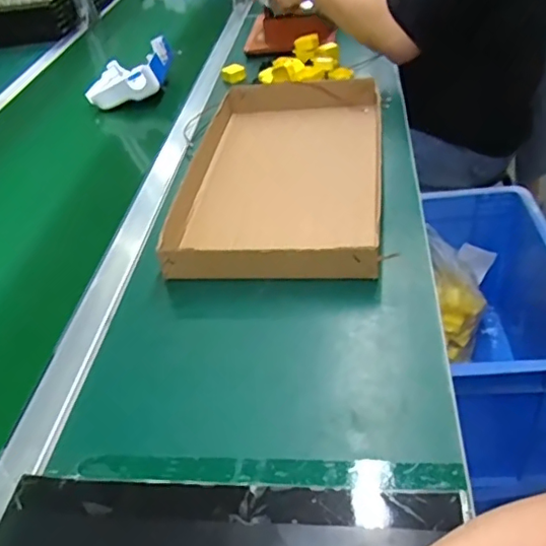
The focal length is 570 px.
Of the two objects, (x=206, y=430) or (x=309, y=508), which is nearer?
(x=309, y=508)

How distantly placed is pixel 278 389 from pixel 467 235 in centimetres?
67.1

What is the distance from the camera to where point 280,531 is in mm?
414

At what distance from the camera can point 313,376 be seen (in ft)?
1.726

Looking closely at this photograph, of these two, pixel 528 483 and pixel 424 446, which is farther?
pixel 528 483

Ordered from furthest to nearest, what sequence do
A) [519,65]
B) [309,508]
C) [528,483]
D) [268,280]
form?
[519,65]
[528,483]
[268,280]
[309,508]

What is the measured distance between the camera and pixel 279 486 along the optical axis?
44.3cm

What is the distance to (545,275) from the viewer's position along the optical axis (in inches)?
36.67

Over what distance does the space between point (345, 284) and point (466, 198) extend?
495mm

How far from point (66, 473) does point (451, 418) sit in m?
0.325

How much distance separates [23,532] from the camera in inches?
17.21

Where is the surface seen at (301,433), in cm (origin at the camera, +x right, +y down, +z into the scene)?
(2.5, 13.7, 48.1)

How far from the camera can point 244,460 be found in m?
0.465

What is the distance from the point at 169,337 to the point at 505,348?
730 mm

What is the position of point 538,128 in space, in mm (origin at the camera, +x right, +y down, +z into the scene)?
(711, -387, 1516)

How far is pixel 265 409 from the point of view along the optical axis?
1.656 ft

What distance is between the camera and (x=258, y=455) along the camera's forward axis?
0.467 metres

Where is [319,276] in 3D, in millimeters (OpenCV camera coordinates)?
(50, 4, 617)

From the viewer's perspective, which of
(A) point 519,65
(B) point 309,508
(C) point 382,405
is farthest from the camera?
(A) point 519,65

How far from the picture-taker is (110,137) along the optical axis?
110.5cm

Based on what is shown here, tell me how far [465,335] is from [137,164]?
705 millimetres

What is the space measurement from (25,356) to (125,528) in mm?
738
